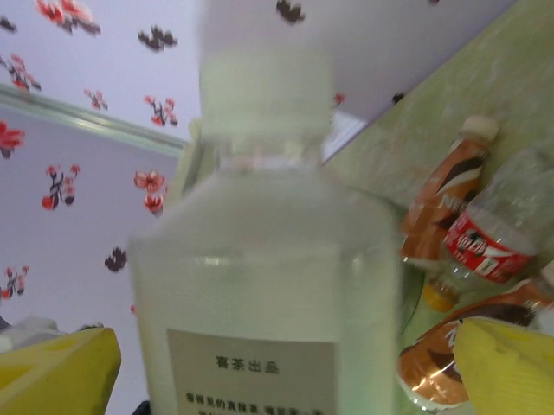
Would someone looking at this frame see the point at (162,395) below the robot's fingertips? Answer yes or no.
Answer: Yes
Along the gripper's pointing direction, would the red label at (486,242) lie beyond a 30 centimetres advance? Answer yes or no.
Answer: No
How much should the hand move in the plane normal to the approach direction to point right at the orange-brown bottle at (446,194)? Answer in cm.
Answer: Right: 16.1 centimetres, down: 5.3 centimetres
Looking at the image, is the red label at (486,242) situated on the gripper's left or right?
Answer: Right
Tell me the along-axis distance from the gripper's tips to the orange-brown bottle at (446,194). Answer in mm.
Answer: ~233 millimetres
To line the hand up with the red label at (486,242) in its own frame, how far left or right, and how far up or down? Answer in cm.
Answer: Right: 15.8 centimetres, down: 6.1 centimetres
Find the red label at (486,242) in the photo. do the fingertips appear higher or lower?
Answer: Lower
